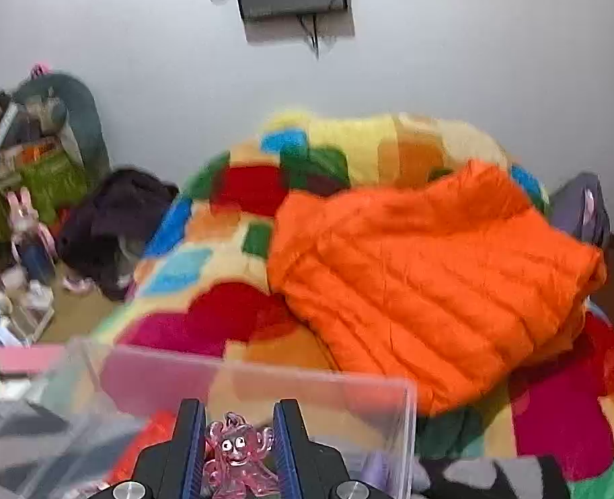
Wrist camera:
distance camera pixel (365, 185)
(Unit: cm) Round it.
84 centimetres

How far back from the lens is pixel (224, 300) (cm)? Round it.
57 centimetres

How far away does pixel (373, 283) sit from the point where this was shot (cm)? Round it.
52 centimetres

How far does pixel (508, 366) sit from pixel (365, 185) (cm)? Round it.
51 centimetres

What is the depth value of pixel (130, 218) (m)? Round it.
0.92 metres

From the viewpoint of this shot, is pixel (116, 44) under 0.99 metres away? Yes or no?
No

